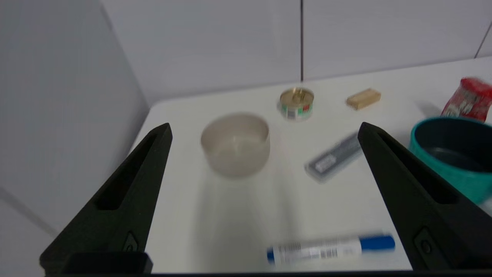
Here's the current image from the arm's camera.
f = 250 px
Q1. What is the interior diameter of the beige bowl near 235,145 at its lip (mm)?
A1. 104

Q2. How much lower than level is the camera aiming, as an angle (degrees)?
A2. 40

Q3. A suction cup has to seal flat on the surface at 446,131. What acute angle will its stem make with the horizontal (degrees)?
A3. 5

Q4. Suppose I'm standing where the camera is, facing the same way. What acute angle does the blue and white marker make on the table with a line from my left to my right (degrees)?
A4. 2

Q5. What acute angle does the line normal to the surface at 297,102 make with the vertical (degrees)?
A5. 3

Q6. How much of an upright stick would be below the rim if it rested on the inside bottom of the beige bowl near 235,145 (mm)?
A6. 53

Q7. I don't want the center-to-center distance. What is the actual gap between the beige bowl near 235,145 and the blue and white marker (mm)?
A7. 115

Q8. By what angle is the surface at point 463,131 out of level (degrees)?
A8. 88

